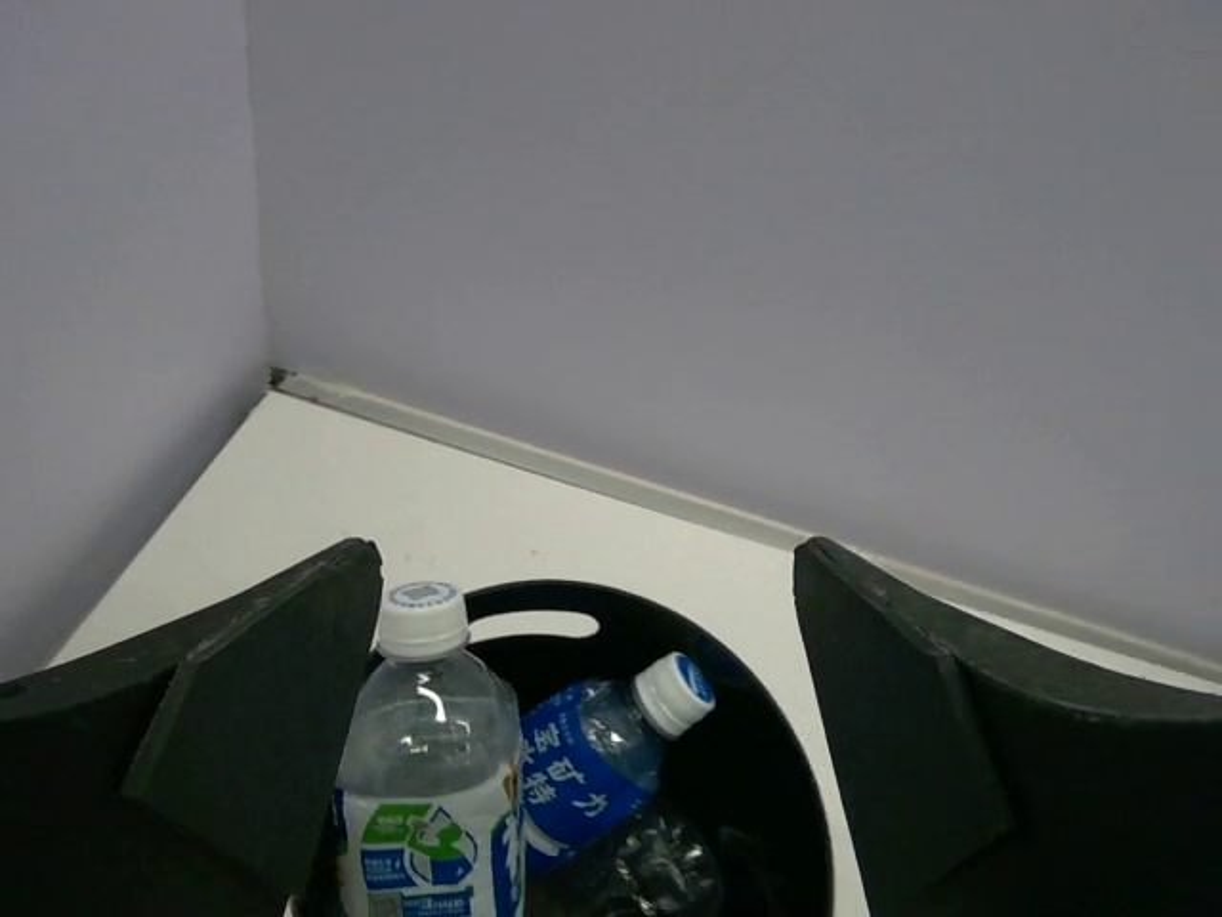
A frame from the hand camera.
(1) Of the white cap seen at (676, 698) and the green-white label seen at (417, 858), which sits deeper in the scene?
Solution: the white cap
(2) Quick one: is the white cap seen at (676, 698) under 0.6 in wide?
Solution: no
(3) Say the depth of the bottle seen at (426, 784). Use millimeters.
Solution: Maybe 240 mm.
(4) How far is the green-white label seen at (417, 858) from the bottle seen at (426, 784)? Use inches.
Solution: That's roughly 1.1 in.
